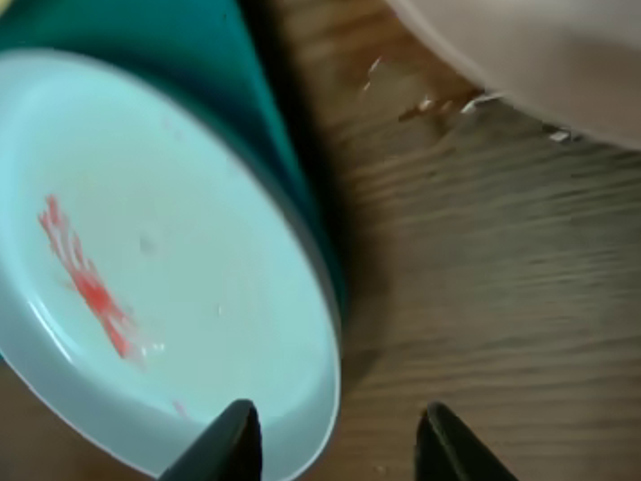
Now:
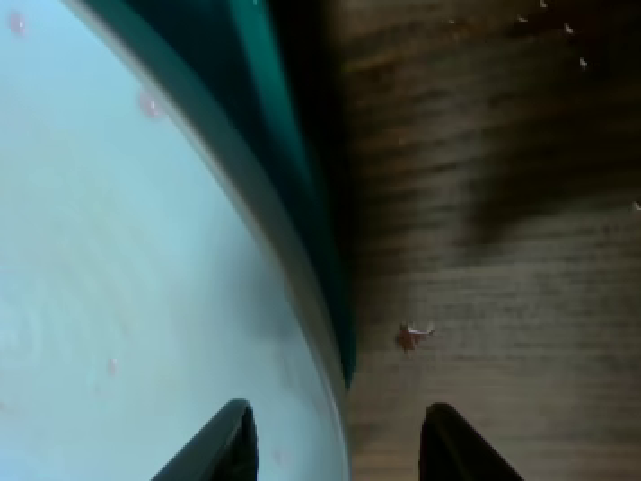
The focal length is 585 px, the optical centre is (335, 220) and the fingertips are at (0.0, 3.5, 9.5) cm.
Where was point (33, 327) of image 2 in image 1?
[176, 291]
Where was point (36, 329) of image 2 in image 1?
[176, 293]
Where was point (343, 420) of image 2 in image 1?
[339, 353]
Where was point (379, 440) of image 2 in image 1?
[377, 370]
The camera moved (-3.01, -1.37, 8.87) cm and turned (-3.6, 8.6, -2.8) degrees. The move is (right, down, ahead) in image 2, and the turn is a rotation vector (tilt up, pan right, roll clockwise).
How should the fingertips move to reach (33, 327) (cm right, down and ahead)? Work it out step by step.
Same point in image 1: (176, 291)
Lens distortion: small
Corrected for the turn = (176, 291) rotated by (3.6, -8.6, 2.8) degrees = (75, 246)
Parallax in y = 246 - 327 = -81 px
Pixels from centre = 246 - 220 = 26 px
Depth = (focal length * move down - pixels from centre * move ahead) / parallax = (585 * (-1.37) - 26 * 8.87) / (-81) = (-801.45 - 230.62) / (-81) = -1032.07 / (-81) = 12.7 cm
Right of the camera = (x - centre x) * depth / focal length = (33 - 335) * 12.7 / 585 = -6.6 cm
Down from the camera = (y - centre y) * depth / focal length = (327 - 220) * 12.7 / 585 = 2.3 cm
Offset = (right, down, depth) - fingertips = (-6.6, 2.3, 12.7) - (0.0, 3.5, 9.5) = (-6.6, -1.2, 3.2) cm
Is that point where the fingertips would close? no
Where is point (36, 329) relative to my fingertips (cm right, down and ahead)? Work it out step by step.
Same point in image 1: (176, 293)
Lens distortion: small
Corrected for the turn = (176, 293) rotated by (3.6, -8.6, 2.8) degrees = (75, 248)
Parallax in y = 248 - 329 = -81 px
Pixels from centre = 248 - 220 = 28 px
Depth = (focal length * move down - pixels from centre * move ahead) / parallax = (585 * (-1.37) - 28 * 8.87) / (-81) = (-801.45 - 248.36) / (-81) = -1049.81 / (-81) = 13.0 cm
Right of the camera = (x - centre x) * depth / focal length = (36 - 335) * 13.0 / 585 = -6.6 cm
Down from the camera = (y - centre y) * depth / focal length = (329 - 220) * 13.0 / 585 = 2.4 cm
Offset = (right, down, depth) - fingertips = (-6.6, 2.4, 13.0) - (0.0, 3.5, 9.5) = (-6.6, -1.1, 3.5) cm
Is that point where the fingertips would close? no
